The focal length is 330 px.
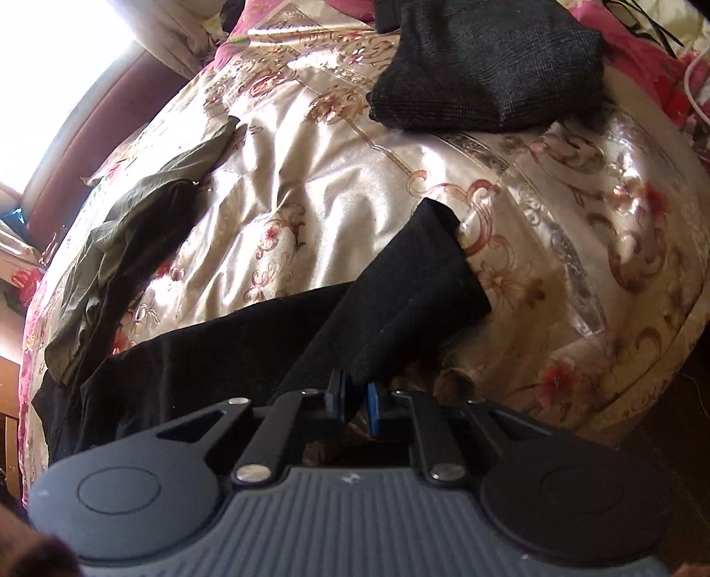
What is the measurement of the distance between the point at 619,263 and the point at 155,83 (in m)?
2.25

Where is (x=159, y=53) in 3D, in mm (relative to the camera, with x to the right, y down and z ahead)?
(-1130, -1453, 1292)

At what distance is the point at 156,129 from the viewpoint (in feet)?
2.59

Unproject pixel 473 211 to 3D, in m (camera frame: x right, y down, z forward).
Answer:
(0.071, -0.051, 0.178)

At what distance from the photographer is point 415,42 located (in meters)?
0.27

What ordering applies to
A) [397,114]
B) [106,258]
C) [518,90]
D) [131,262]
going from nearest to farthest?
[518,90] < [397,114] < [131,262] < [106,258]

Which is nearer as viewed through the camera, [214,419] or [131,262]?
[214,419]

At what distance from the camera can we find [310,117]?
0.35 m

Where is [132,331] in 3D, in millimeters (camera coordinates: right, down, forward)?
(-294, 43, 374)

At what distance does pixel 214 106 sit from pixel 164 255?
15.44 inches

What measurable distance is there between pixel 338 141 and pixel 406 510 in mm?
336

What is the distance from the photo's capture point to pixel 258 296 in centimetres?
27.0

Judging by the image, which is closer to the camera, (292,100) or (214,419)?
(214,419)

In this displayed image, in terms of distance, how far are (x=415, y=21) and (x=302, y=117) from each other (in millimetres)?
183

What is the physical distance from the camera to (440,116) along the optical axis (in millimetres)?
233

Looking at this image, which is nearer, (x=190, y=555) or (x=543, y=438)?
(x=190, y=555)

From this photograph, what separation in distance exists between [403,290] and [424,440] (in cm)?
8.6

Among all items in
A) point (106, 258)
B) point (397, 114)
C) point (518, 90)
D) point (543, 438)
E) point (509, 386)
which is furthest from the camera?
point (106, 258)

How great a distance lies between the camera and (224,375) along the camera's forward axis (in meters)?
0.24

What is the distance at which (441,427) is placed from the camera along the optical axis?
0.239 ft

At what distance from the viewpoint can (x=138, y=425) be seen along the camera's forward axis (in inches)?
11.16

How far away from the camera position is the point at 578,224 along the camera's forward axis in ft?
0.47

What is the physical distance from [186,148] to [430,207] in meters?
0.61
